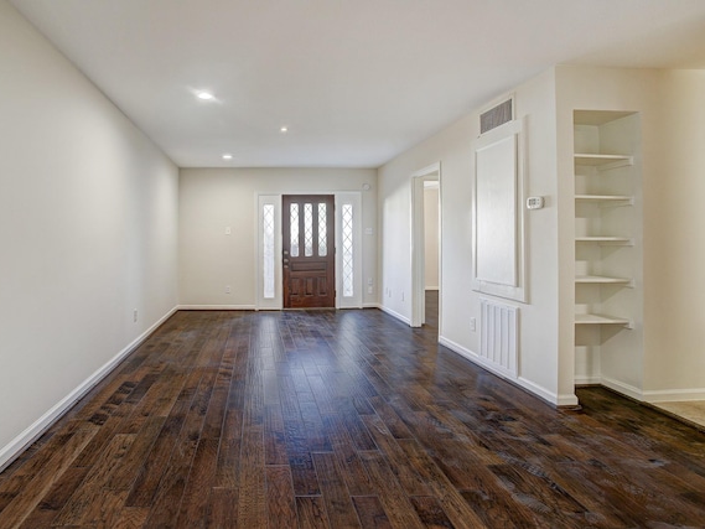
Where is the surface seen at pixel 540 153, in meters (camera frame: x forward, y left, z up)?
(3.59, -1.43, 0.85)

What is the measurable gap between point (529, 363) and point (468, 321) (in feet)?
3.69

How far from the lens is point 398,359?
15.4 ft

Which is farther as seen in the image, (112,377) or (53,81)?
(112,377)

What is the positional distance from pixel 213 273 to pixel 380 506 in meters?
6.61

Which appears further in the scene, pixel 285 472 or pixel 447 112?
pixel 447 112

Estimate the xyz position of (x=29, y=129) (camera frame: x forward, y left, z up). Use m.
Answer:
(2.71, 1.87, 0.78)

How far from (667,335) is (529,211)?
134cm

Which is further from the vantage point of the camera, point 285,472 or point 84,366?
point 84,366

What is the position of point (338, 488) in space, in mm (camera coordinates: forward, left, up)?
(2185, 63, -1039)

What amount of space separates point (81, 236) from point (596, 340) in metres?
4.17

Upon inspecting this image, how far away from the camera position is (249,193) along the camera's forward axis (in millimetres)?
8094

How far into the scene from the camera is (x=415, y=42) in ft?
9.93

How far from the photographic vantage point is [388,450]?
260 centimetres

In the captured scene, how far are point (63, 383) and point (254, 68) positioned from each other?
8.49 feet

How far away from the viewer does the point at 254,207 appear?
8094 millimetres

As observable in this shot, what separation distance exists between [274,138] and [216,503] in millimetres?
4506

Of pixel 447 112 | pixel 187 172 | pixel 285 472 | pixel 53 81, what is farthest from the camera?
pixel 187 172

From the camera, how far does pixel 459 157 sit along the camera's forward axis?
16.5ft

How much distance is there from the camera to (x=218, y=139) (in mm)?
5790

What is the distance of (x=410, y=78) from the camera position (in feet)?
12.2

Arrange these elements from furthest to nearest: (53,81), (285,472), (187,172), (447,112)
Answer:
(187,172) > (447,112) > (53,81) > (285,472)

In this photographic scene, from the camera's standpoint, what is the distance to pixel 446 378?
13.3 feet
